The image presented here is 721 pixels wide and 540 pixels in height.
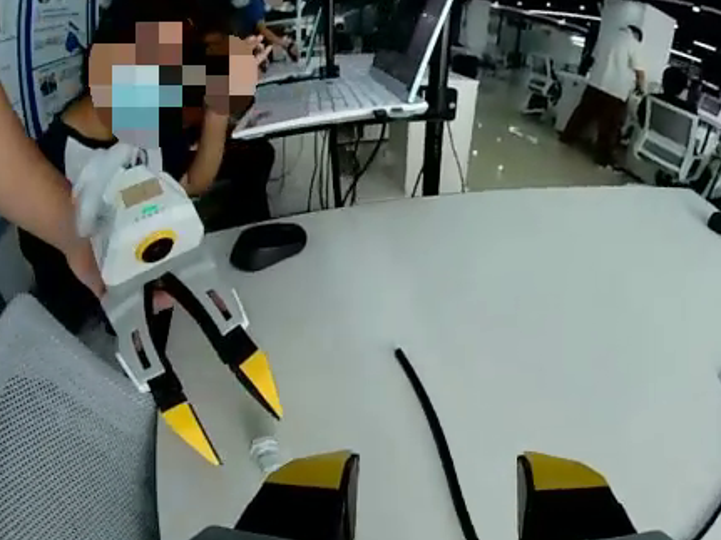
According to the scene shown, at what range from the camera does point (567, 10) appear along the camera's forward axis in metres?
3.537

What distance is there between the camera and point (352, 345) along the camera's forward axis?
328mm

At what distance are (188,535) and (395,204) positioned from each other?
490 mm

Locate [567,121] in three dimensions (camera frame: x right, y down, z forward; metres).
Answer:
(2.083, -1.609, 3.009)

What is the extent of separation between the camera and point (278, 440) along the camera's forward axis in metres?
0.255

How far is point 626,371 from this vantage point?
10.64 inches

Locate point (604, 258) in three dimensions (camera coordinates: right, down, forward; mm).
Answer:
(340, -20, 414)

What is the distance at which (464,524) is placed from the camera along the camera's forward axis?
0.623 feet

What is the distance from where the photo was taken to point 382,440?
0.251m

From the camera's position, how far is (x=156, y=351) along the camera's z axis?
0.204 metres

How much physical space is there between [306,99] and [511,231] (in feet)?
1.266

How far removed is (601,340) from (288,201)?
5.240ft

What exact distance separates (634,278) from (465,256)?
0.246 m

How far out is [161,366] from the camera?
203 mm

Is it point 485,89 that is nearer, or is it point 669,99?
point 669,99

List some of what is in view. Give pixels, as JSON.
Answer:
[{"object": "cable", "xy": [445, 447]}]

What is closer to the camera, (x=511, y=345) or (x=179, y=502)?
(x=179, y=502)

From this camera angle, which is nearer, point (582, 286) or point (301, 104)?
point (582, 286)
